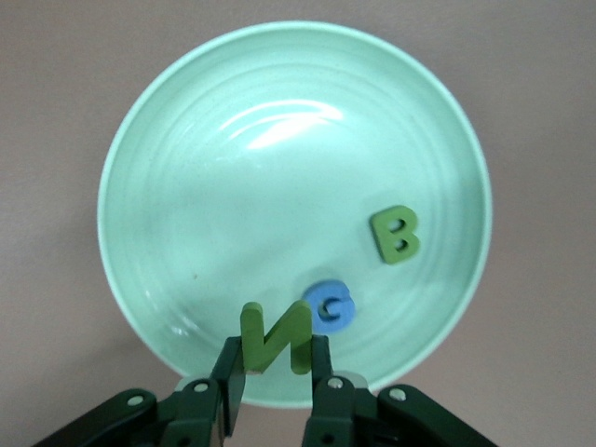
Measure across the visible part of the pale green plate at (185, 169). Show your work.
Actual span ≈ 19.6 cm
Edge pixels: (99, 190), (490, 215)
Apparent span = √((490 - 99)² + (215 - 190)²) = 392 px
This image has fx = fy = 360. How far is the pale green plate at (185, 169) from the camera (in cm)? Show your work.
Distance from the camera = focal length · actual span / apparent span = 360 · 19.6 / 392 = 18.0 cm
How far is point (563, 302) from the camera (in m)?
0.230
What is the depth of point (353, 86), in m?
0.188
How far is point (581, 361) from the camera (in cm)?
24.0
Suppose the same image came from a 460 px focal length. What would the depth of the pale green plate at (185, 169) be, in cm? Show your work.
Distance from the camera = focal length · actual span / apparent span = 460 · 19.6 / 392 = 23.0 cm
